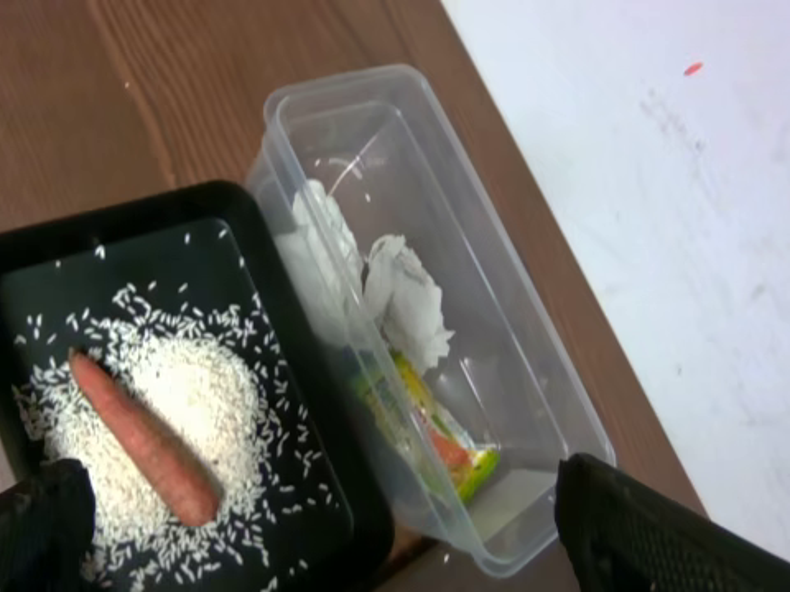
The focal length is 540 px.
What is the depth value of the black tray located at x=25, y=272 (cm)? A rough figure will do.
~33 cm
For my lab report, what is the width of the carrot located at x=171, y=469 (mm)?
~26 mm
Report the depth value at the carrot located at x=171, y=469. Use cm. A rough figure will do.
~31 cm
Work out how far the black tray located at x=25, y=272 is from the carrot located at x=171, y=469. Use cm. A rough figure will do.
~15 cm
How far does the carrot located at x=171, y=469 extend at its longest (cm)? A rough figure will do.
~13 cm
